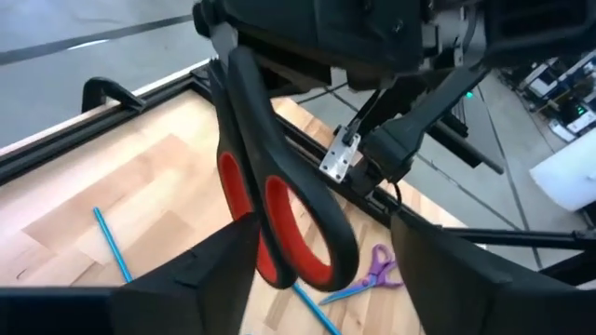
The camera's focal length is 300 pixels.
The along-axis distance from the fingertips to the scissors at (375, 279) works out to 29.1 cm.
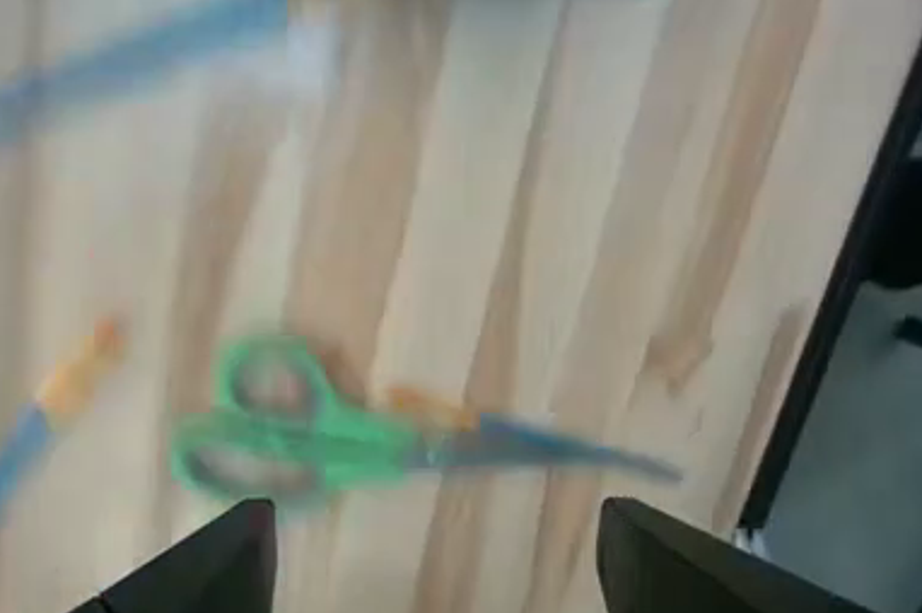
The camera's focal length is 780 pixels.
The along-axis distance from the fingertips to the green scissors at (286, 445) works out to 20.3 cm.
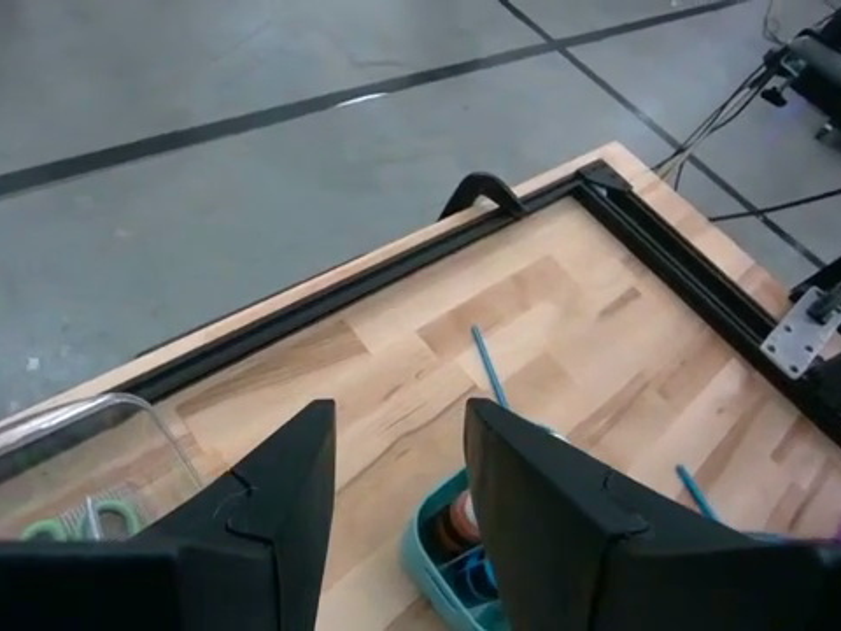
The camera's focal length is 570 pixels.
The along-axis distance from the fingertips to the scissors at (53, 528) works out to 19.9 cm.
